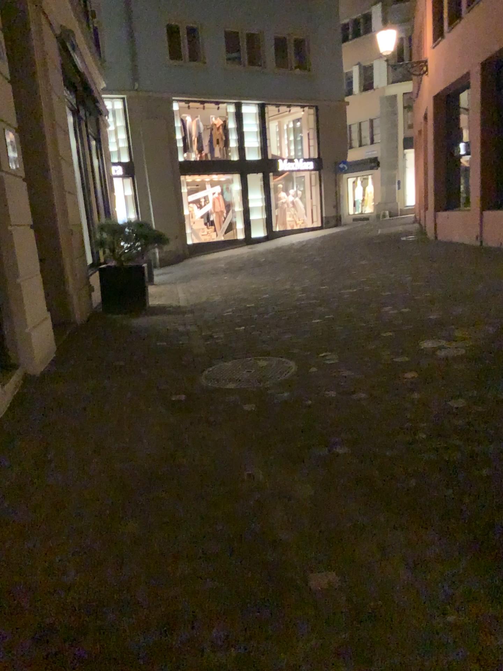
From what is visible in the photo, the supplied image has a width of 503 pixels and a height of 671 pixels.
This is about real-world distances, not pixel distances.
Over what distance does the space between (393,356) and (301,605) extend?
234cm

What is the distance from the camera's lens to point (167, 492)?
2.38 meters

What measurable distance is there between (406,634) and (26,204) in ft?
12.6

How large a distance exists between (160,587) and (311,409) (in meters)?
1.53

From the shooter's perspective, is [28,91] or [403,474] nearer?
[403,474]

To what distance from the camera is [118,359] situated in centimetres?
437

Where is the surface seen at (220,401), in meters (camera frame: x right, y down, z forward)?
(-0.19, 0.45, 3.42)

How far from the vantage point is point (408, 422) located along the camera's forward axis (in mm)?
2799

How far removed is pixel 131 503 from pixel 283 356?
2076 mm

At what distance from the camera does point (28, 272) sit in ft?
13.6

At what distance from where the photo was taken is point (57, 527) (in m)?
2.15

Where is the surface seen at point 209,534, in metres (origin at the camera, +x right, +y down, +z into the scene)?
(-0.15, 0.77, 2.08)

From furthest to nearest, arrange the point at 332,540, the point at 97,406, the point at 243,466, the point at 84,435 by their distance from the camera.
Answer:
the point at 97,406, the point at 84,435, the point at 243,466, the point at 332,540

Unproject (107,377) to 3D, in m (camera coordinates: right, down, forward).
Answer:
(-1.01, 0.35, 3.94)

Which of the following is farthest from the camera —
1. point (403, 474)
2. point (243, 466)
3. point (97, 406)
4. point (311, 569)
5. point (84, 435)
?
point (97, 406)

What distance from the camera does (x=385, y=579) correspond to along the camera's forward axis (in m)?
1.76

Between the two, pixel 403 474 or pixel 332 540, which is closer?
pixel 332 540

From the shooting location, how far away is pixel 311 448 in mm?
2668

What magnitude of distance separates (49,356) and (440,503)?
326 cm

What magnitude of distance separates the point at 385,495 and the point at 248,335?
281 cm

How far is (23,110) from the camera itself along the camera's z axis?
4219 millimetres

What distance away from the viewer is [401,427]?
275cm

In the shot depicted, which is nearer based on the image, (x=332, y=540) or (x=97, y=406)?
(x=332, y=540)
